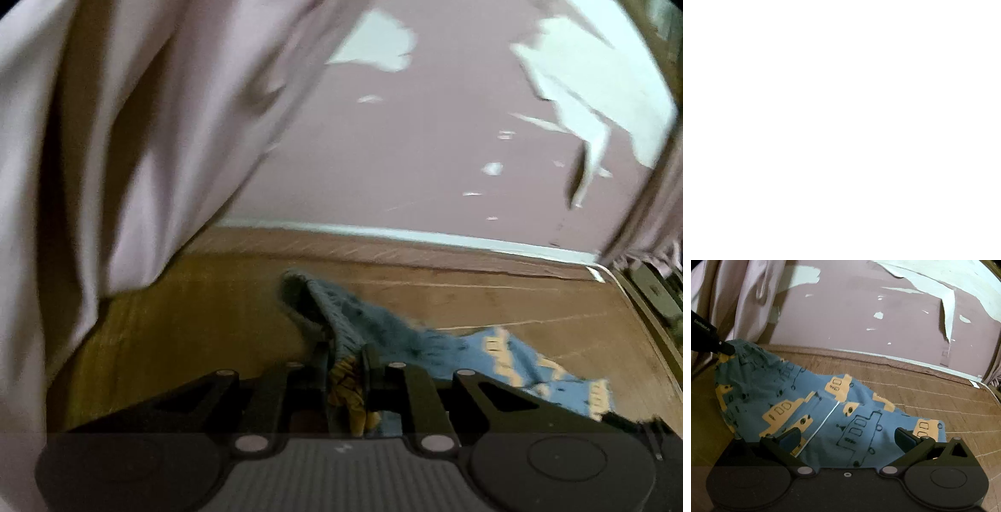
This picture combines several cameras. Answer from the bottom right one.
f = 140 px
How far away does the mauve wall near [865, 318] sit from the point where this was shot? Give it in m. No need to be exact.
It's roughly 0.39 m from the lens.
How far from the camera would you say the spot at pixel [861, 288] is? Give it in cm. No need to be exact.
34 cm from the camera.
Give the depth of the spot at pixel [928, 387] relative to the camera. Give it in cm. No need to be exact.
About 34 cm from the camera.
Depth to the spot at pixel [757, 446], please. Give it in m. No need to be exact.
I'd say 0.08 m.
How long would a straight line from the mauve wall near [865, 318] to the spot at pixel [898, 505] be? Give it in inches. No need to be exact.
Straight line: 18 in.
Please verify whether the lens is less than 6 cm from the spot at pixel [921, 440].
nope
